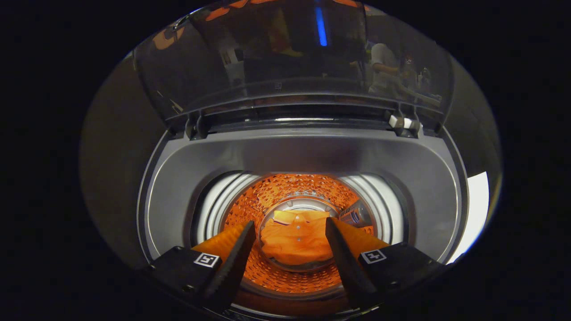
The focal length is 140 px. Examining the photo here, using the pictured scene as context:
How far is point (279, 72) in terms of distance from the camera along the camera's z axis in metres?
0.114

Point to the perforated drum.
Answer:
(285,189)

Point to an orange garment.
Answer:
(295, 242)

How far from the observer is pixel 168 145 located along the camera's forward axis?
0.511 ft

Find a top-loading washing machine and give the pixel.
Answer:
(187, 178)

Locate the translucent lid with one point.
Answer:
(285,67)
